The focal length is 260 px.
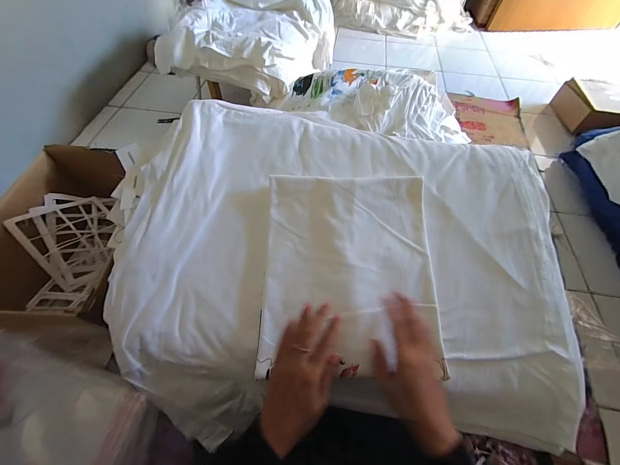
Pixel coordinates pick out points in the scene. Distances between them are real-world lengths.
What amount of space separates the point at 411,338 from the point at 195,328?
0.311m

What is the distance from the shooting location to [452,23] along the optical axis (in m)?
1.706

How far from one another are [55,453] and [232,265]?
0.561 m

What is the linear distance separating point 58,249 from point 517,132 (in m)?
1.690

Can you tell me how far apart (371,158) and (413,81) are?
537mm

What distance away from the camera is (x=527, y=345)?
0.395 metres

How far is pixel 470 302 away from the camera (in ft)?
1.392

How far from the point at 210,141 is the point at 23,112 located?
1152 mm

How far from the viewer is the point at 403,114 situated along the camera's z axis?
84.9 cm

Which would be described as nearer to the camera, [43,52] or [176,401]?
[176,401]

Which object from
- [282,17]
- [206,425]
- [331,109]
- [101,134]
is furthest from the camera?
[101,134]

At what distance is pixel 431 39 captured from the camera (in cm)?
172.3

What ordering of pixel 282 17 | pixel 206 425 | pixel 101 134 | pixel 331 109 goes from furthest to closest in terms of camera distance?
pixel 101 134, pixel 282 17, pixel 331 109, pixel 206 425

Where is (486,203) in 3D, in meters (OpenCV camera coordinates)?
(0.326, -0.054, 0.487)

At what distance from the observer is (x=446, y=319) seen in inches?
16.60

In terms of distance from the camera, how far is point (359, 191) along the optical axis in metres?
0.461

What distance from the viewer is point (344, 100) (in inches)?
34.03

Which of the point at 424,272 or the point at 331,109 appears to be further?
the point at 331,109

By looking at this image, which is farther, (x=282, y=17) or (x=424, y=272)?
(x=282, y=17)

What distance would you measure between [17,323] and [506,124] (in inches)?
70.18

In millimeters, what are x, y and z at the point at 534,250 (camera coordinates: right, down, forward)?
(381, 31, 448)

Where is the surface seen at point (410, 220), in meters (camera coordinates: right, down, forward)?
(0.175, -0.022, 0.460)

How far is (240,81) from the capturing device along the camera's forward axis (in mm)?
920
